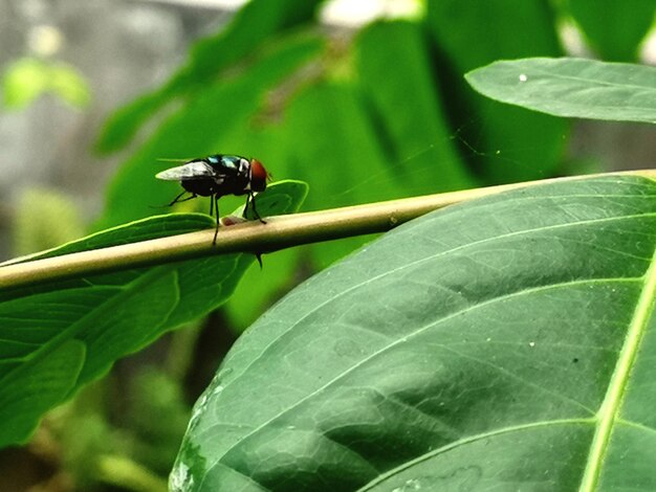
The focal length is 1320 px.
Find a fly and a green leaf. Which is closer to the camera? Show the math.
Fly: at (219, 181), depth ≈ 12.4 cm
Green leaf: at (200, 130), depth ≈ 17.5 cm
Comparison: 12.4 < 17.5
Closer to the camera: fly
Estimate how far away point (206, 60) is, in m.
0.176
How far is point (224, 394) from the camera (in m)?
0.093
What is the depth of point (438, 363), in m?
0.090
